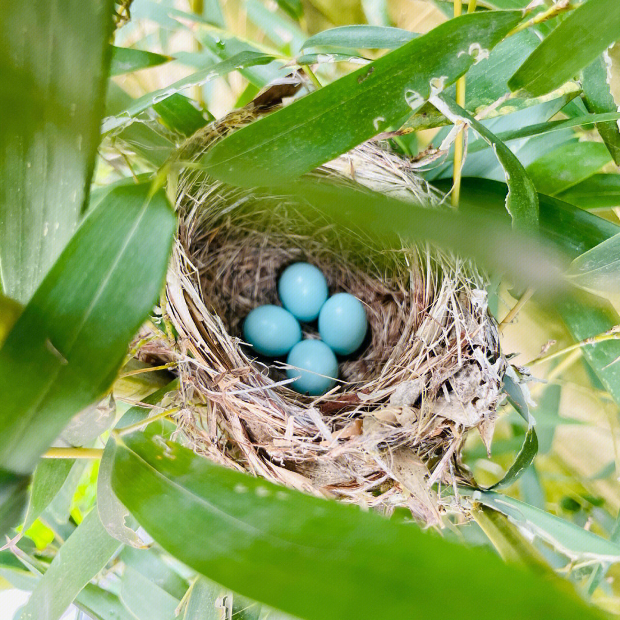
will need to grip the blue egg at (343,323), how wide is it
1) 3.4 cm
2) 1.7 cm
2
